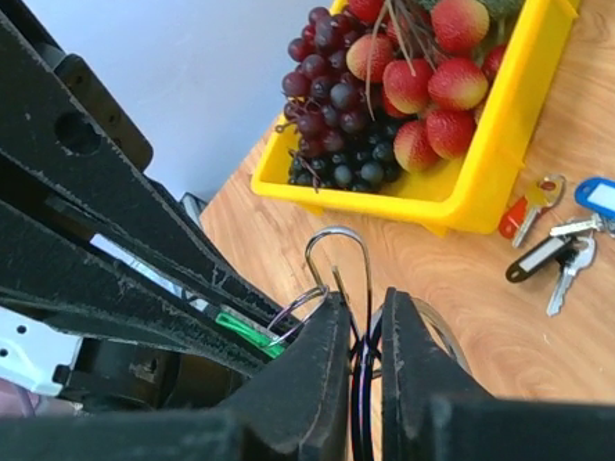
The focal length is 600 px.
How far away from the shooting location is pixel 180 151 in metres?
0.74

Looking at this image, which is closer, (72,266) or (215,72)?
(72,266)

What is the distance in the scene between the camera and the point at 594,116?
37.9 centimetres

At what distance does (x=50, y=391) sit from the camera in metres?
0.43

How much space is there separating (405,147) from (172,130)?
36.0 cm

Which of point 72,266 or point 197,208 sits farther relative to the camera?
point 197,208

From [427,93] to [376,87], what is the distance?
2.14 inches

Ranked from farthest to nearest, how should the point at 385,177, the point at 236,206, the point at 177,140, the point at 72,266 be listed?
the point at 177,140, the point at 236,206, the point at 385,177, the point at 72,266

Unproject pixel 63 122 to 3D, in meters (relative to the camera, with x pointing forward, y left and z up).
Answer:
(0.124, 0.049, 0.022)

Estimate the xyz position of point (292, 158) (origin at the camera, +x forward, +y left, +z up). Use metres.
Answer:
(0.528, 0.011, 0.063)

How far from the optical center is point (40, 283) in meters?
0.12

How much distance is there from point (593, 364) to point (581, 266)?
0.06 metres

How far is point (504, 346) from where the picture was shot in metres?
0.36

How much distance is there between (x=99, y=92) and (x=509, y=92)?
0.911 feet

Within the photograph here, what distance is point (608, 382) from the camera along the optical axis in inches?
12.00

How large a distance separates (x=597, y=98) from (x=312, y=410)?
38.1cm

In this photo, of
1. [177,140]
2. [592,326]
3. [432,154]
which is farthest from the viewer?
[177,140]

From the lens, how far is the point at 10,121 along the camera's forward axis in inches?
4.55

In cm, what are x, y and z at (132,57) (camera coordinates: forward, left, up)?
(65.9, 18.6, 18.6)

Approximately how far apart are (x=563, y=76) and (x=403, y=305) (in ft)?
1.16

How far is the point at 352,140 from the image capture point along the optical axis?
485 mm

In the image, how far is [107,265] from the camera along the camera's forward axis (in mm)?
129

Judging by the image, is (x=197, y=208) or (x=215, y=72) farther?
(x=197, y=208)
